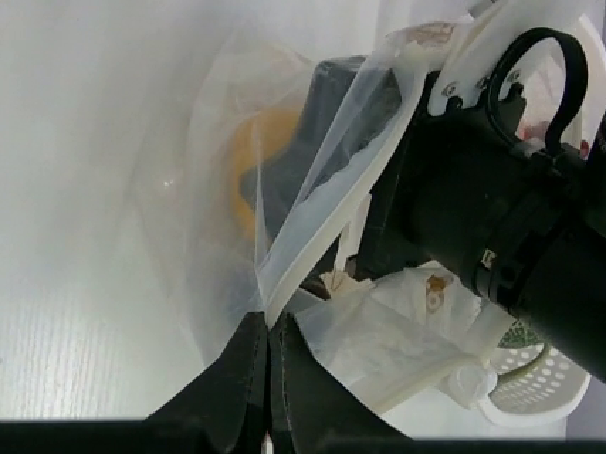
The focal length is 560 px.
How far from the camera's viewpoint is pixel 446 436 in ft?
1.697

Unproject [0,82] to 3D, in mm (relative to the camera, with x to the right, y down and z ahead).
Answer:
(-142, -68, 253)

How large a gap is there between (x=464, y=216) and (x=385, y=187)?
31 millimetres

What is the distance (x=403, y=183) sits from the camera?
0.219 metres

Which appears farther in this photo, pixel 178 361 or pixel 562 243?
pixel 178 361

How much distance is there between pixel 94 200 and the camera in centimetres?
28.3

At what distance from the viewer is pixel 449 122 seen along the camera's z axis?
21.4 cm

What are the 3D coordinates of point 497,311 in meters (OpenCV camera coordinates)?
(0.075, 0.033, 0.217)

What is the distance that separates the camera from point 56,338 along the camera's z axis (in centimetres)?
26.8

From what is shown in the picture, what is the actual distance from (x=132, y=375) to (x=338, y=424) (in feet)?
0.808

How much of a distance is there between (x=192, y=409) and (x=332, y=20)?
377 mm

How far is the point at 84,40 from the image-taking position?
11.09 inches

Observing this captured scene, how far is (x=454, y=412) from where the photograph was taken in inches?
20.71

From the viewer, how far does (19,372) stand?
255 mm

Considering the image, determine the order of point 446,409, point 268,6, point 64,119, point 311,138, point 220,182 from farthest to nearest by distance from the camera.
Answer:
1. point 446,409
2. point 268,6
3. point 220,182
4. point 64,119
5. point 311,138

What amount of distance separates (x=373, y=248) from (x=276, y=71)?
18.9 cm

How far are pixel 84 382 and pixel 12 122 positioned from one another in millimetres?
135

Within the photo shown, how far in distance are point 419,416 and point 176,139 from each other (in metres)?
0.325

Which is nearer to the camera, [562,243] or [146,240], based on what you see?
[562,243]

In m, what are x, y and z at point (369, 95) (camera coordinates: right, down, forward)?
(0.022, -0.044, 0.193)

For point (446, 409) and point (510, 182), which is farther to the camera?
point (446, 409)

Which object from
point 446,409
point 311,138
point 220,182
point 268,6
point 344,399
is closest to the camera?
point 344,399

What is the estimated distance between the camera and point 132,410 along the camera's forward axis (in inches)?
11.69
